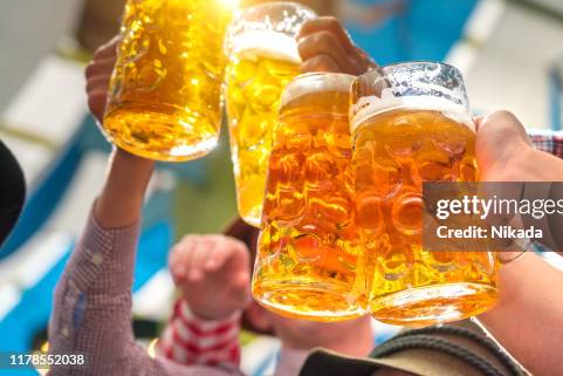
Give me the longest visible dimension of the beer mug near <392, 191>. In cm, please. around 19.5 centimetres
